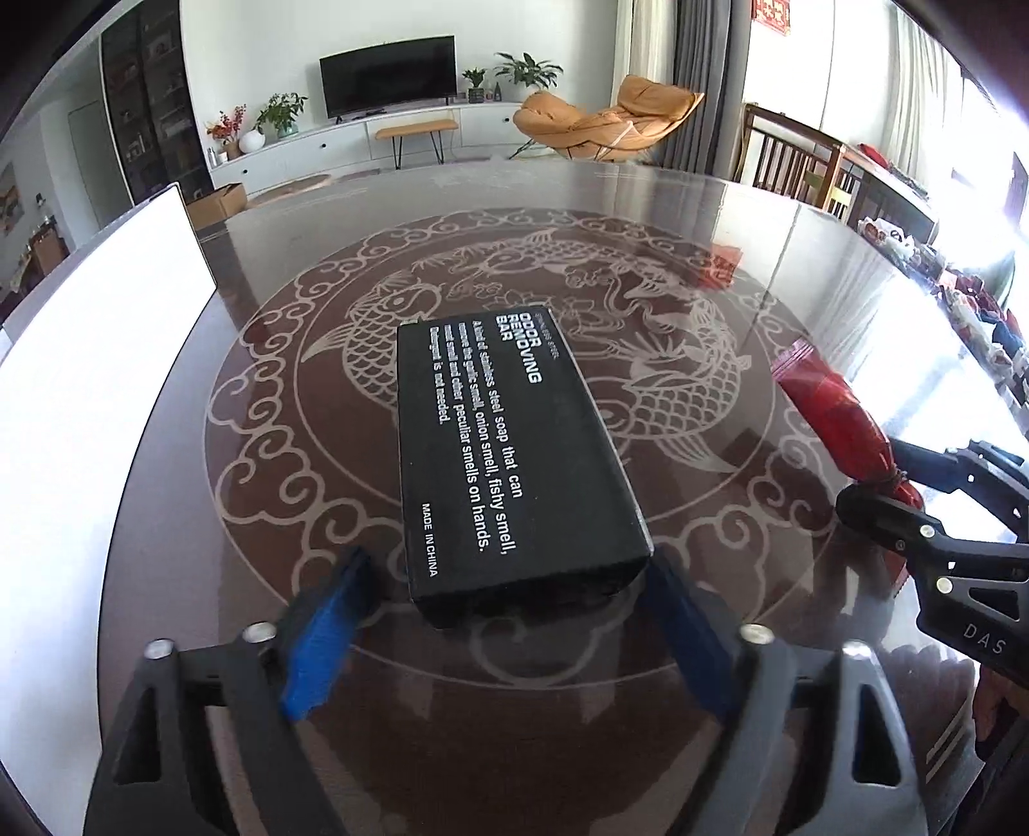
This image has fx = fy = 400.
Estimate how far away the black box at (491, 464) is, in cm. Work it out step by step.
Real size: about 6.1 cm
Edges: (400, 479), (612, 446)
Apparent size = sqrt((612 - 400)^2 + (479 - 446)^2) = 215 px
Distance from the camera = focal length * real size / apparent size = 400 * 6.1 / 215 = 11.3 cm
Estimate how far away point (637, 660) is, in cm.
10.6
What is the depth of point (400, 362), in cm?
13.6
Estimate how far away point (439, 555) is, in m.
0.094
